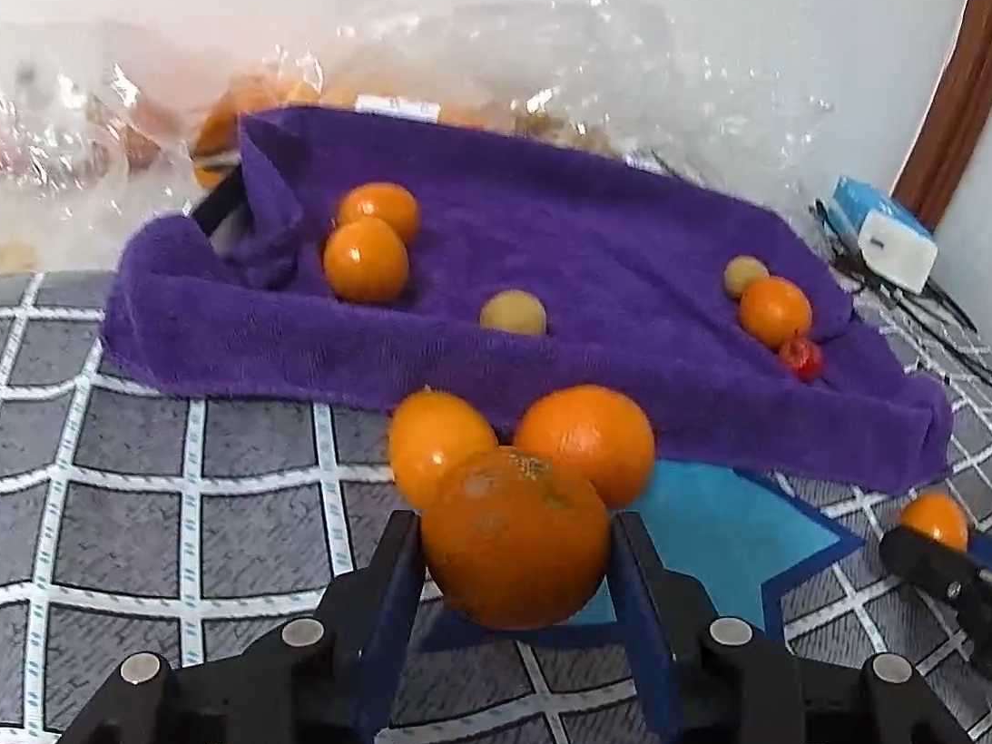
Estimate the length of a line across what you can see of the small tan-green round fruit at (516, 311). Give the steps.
Actual span ≈ 2.3 cm
Edge pixels: (484, 306), (545, 316)
Span in pixels = √((545 − 484)² + (316 − 306)²) = 62 px
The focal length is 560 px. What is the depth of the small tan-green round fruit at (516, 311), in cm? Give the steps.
Depth = focal length × actual span / span in pixels = 560 × 2.3 / 62 = 20.8 cm
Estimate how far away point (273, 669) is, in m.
0.064
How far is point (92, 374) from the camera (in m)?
0.150
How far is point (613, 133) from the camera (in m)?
0.359
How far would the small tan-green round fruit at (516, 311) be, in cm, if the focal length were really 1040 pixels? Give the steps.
Depth = focal length × actual span / span in pixels = 1040 × 2.3 / 62 = 38.6 cm
